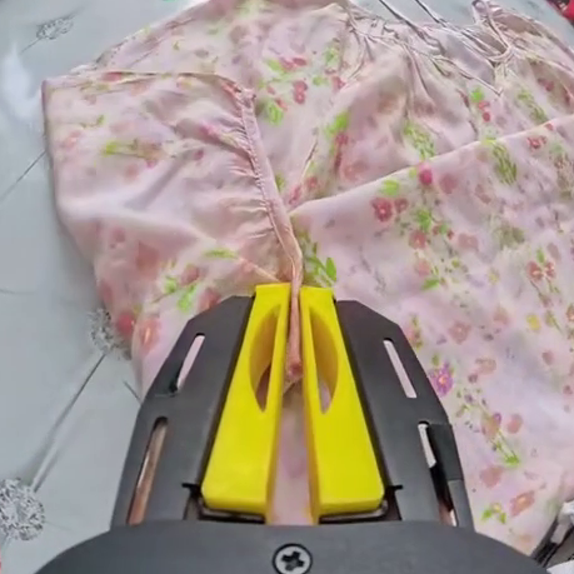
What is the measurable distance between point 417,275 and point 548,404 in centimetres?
12.2

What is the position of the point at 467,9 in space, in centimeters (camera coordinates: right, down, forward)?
(21.6, -33.9, 31.4)

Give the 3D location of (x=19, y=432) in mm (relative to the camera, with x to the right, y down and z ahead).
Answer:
(-127, 68, 130)

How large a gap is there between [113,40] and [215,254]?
0.652 feet

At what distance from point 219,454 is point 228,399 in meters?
0.01

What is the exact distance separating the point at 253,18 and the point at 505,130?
22.3 centimetres

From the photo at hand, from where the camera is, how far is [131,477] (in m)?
0.06

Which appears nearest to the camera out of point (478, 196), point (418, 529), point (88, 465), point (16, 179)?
point (418, 529)

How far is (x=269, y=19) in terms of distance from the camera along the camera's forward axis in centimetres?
23.1

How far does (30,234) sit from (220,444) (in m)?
0.16

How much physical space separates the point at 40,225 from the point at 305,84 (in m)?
0.18

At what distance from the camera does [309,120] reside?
0.20 metres

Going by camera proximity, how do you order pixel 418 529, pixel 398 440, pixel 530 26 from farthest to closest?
pixel 530 26, pixel 398 440, pixel 418 529

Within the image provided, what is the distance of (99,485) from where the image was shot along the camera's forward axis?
5.12 inches

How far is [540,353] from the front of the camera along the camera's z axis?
184mm

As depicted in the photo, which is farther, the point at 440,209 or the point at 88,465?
the point at 440,209

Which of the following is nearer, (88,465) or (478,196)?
(88,465)

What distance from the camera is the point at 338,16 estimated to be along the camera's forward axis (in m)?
0.24

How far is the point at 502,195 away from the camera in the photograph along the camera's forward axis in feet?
0.67

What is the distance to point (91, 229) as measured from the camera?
6.09 inches

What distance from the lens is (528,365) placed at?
180mm

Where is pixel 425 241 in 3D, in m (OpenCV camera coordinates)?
(0.078, -0.026, 0.188)

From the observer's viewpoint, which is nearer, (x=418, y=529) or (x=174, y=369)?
(x=418, y=529)
